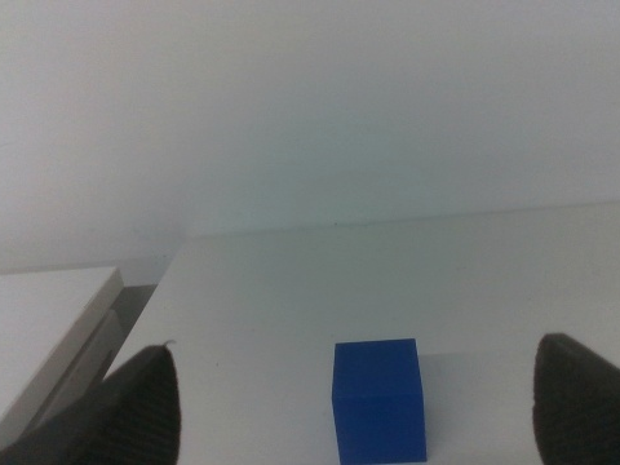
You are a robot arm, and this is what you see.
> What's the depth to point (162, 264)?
668 mm
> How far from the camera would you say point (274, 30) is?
547 mm
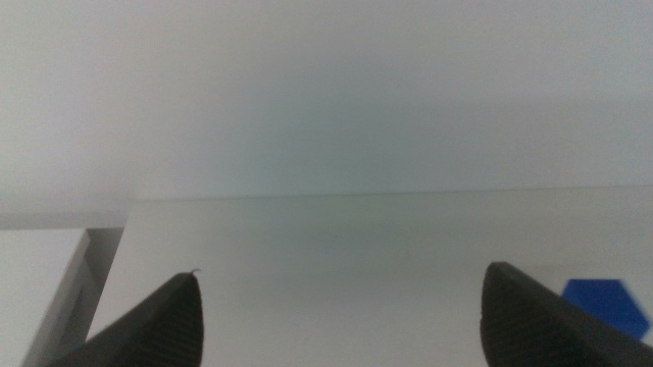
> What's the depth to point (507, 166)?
734 mm
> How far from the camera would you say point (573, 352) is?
80 mm
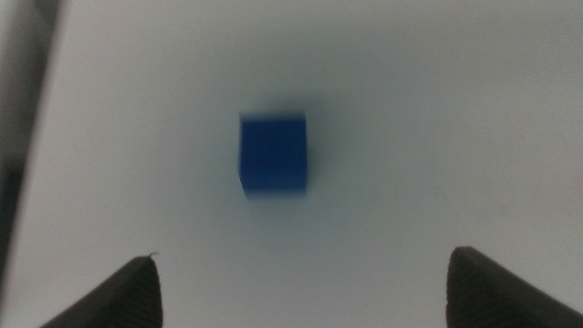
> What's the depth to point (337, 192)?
375 mm
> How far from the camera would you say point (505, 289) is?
93 mm
